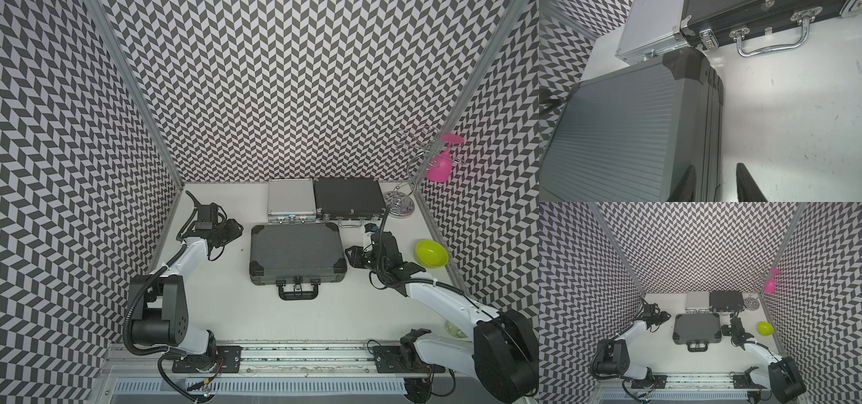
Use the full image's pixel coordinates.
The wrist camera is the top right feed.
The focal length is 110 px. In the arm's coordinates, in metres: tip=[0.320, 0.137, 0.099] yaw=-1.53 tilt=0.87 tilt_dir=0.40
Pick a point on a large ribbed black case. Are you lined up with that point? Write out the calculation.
Large ribbed black case: pixel (617, 131)
Going straight down, the gripper lands at: (725, 158)
Gap right in the image ~ -0.125 m
Gap up in the image ~ 0.033 m
Image right, in the arm's axes = (cos(yaw), sin(yaw)) = (cos(-1.53), sin(-1.53)) = (0.041, -0.999)
Image up, in the arm's axes = (-sin(yaw), cos(yaw)) = (0.999, 0.041)
Move = gap right * image right + gap up * image up = -0.125 * (0.041, -0.999) + 0.033 * (0.999, 0.041) = (0.028, 0.126) m
Target = tip + move = (0.320, 0.137) + (0.028, 0.126) = (0.348, 0.263) m
Length of the move = sqrt(0.028**2 + 0.126**2) = 0.129 m
Lined up (within 0.02 m)? 0.129 >= 0.02, so no
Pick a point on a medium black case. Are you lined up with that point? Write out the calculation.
Medium black case: pixel (749, 14)
Going straight down, the gripper lands at: (725, 158)
Gap right in the image ~ 0.057 m
Gap up in the image ~ 0.194 m
Image right, in the arm's axes = (cos(yaw), sin(yaw)) = (cos(-1.53), sin(-1.53)) = (0.041, -0.999)
Image up, in the arm's axes = (-sin(yaw), cos(yaw)) = (0.999, 0.041)
Move = gap right * image right + gap up * image up = 0.057 * (0.041, -0.999) + 0.194 * (0.999, 0.041) = (0.196, -0.049) m
Target = tip + move = (0.320, 0.137) + (0.196, -0.049) = (0.516, 0.088) m
Length of the move = sqrt(0.196**2 + (-0.049)**2) = 0.202 m
Lined up (within 0.02 m)? 0.202 >= 0.02, so no
